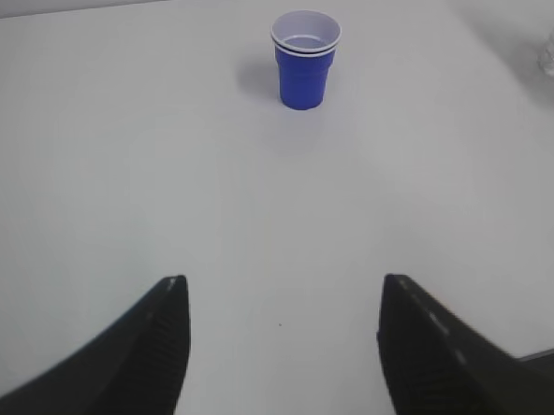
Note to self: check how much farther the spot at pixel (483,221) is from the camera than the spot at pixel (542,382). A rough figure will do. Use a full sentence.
The difference in camera distance, the spot at pixel (483,221) minus the spot at pixel (542,382), is 36 cm.
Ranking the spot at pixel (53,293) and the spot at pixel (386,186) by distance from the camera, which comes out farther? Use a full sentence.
Depth comparison of the spot at pixel (53,293) and the spot at pixel (386,186): the farther is the spot at pixel (386,186).
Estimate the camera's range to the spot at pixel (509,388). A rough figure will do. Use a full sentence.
Looking through the camera, the spot at pixel (509,388) is about 7 cm away.
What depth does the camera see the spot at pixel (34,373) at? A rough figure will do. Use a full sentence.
Relative to the camera, the spot at pixel (34,373) sits at a depth of 34 cm.
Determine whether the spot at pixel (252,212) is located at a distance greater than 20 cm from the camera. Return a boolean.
True
